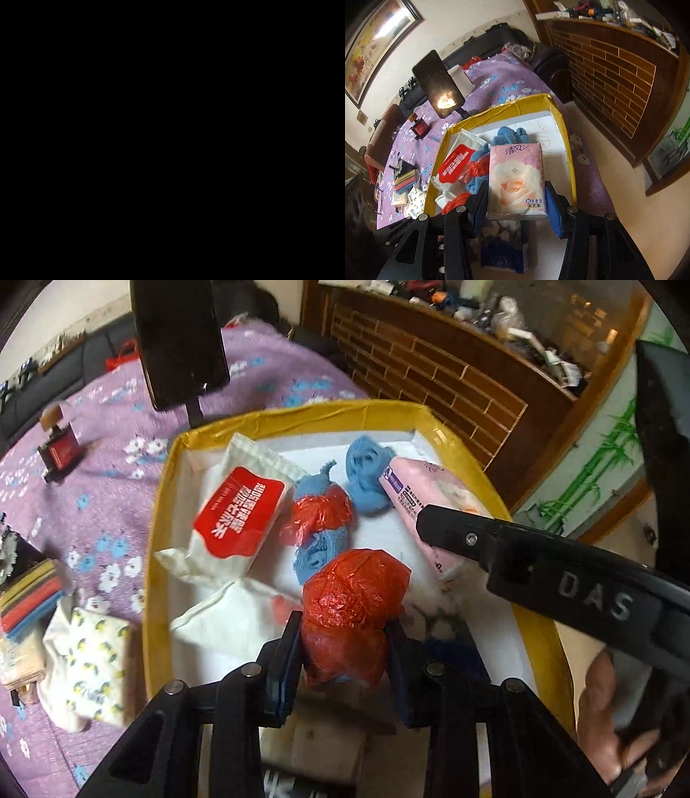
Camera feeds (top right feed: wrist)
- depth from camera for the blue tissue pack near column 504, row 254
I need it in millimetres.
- 110 millimetres or so.
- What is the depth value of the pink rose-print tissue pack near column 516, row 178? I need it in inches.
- Approximately 4.3 inches.
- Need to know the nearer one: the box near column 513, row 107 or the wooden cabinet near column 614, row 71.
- Should be the box.
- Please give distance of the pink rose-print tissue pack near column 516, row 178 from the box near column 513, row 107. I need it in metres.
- 0.141 metres
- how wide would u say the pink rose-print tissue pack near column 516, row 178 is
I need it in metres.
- About 0.047 metres.
